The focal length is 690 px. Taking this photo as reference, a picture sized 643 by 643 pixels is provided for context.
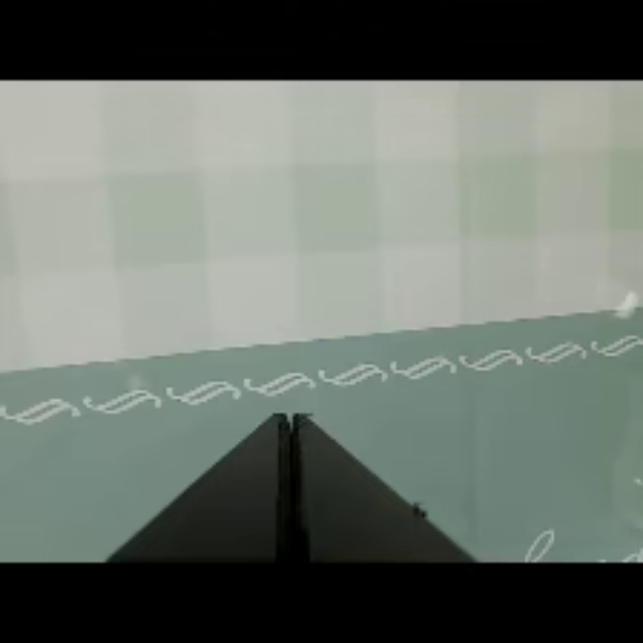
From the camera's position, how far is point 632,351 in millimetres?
353

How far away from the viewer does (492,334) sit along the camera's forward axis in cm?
33.6

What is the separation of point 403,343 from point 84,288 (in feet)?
0.480

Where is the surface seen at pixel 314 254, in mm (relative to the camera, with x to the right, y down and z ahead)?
(7, -36, 311)

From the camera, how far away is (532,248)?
333 mm

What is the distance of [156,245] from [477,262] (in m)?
0.150

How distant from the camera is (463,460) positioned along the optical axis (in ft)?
1.118

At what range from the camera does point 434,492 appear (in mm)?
340

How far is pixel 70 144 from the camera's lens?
0.931 ft

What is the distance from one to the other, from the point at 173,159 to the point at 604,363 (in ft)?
0.767

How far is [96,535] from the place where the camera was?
308 mm

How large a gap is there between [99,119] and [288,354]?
5.09 inches

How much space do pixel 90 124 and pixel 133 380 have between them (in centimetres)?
10.9

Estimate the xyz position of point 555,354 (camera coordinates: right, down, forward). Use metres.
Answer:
(0.128, 0.011, 0.344)

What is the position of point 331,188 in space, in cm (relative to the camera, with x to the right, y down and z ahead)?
(1.4, -6.5, 30.9)

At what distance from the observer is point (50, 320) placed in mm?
292

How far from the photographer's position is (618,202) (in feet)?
1.109

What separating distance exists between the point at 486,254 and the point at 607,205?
0.219 ft
